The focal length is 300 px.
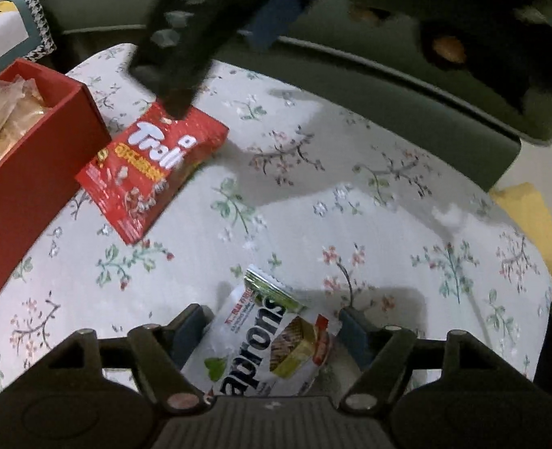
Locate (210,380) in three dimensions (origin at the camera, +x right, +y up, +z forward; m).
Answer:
(-0.033, -0.077, 0.133)

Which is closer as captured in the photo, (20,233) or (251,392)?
(251,392)

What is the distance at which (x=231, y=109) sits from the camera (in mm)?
232

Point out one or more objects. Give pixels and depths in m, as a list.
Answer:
- white Loacker Napolitaner wafer packet (264,341): 0.138 m
- red box (21,178): 0.139 m
- red Trolli packet (153,172): 0.180 m

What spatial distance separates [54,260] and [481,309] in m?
0.29

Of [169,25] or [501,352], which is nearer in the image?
[169,25]

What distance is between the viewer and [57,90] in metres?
0.17

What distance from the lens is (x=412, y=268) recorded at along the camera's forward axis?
17.4cm

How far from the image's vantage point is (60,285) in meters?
0.16

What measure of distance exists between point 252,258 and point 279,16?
0.489ft

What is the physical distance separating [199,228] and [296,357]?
0.312ft

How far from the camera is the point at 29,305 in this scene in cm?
14.9

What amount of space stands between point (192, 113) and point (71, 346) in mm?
168

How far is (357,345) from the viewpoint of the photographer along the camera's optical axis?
11.8 centimetres

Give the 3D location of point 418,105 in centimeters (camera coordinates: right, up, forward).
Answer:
(16.4, 13.9, 30.4)

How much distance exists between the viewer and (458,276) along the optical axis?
173 millimetres

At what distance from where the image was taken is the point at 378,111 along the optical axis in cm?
34.0

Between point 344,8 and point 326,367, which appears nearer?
point 326,367
